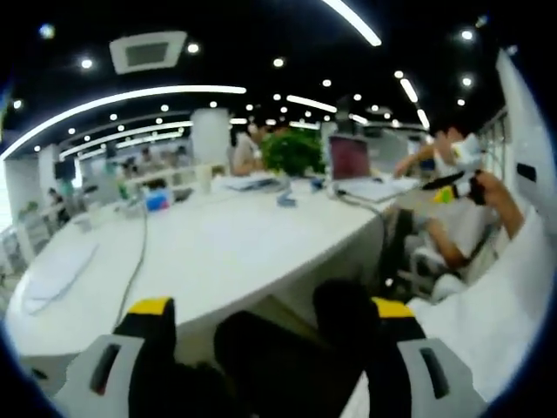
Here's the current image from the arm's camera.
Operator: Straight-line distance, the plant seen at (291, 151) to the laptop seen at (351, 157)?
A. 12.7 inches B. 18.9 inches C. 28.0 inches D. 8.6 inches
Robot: A
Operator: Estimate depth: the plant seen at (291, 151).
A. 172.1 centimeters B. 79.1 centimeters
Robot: B
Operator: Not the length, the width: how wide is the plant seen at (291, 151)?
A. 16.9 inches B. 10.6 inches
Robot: B
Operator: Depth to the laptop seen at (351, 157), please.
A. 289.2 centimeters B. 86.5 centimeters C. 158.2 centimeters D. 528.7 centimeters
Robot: B
